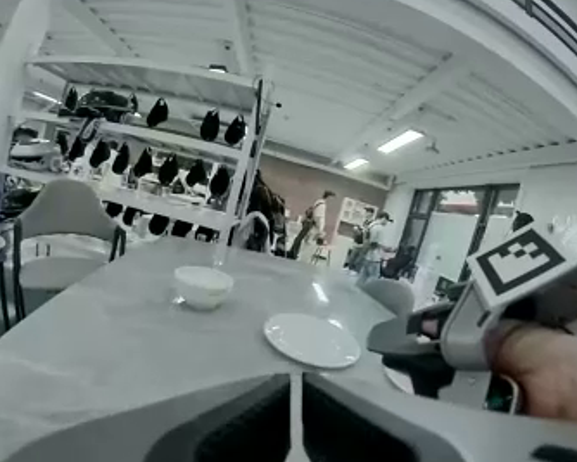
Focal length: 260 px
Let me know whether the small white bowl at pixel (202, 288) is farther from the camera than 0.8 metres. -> No.
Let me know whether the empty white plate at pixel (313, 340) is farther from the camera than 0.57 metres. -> No.
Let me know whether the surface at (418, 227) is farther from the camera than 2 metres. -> Yes.
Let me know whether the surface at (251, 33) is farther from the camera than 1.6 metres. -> Yes.
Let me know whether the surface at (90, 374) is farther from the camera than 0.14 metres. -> Yes.
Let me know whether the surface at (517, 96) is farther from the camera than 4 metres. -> No.
